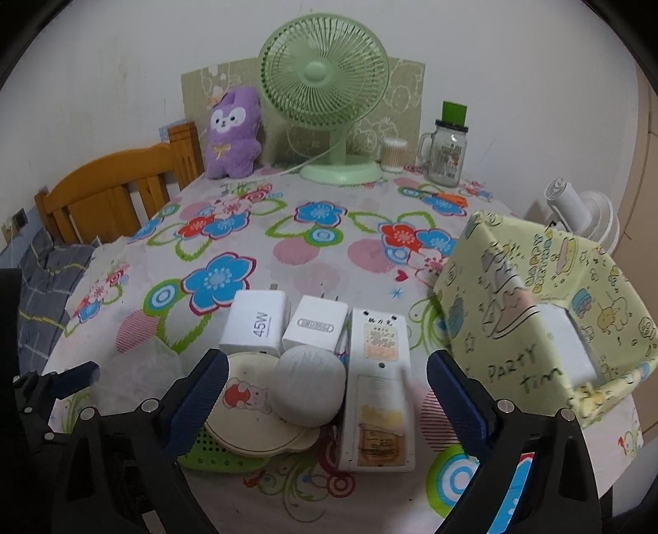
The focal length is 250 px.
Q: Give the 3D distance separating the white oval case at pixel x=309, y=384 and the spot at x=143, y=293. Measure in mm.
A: Best guess: 231 mm.
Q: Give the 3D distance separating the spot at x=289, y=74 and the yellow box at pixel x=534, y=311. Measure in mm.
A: Best guess: 424 mm.
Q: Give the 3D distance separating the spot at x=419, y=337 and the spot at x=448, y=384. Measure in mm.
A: Best guess: 116 mm.
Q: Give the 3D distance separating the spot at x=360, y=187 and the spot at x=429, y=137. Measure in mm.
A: Best guess: 289 mm.
